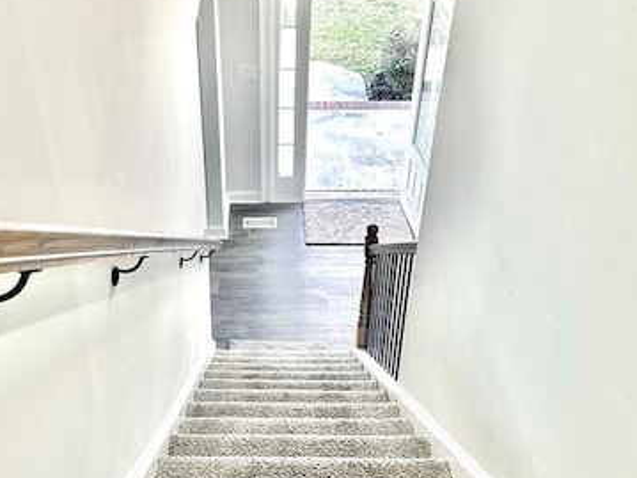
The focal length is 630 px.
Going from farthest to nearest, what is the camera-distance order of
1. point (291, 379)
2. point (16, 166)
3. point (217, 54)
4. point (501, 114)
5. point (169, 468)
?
point (217, 54) → point (291, 379) → point (169, 468) → point (501, 114) → point (16, 166)

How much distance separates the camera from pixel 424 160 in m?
5.66

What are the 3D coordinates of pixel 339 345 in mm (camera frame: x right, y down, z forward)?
(150, 791, 4718)

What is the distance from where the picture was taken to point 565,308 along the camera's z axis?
4.26ft

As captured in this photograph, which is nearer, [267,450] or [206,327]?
[267,450]

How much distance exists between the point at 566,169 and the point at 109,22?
1.15 meters

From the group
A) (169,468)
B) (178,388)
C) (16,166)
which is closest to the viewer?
(16,166)

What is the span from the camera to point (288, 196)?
6239 mm

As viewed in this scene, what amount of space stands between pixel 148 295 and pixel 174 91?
111 centimetres

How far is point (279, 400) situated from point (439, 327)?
1.08 meters

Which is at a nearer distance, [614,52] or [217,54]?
[614,52]

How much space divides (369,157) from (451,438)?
16.2 ft

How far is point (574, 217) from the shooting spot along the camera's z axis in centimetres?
126

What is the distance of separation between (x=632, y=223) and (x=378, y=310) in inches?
130

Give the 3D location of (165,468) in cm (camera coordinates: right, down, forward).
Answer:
(-49, 73, 199)

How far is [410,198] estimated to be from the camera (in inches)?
240

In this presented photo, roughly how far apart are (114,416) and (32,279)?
0.64 m

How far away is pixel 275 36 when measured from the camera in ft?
17.2

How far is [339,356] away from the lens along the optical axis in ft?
14.2

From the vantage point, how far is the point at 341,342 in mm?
4782

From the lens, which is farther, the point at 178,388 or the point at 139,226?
the point at 178,388

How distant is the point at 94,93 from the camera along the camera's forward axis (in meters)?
1.46

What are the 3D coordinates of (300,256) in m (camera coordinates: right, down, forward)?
(-0.16, 0.16, 5.55)
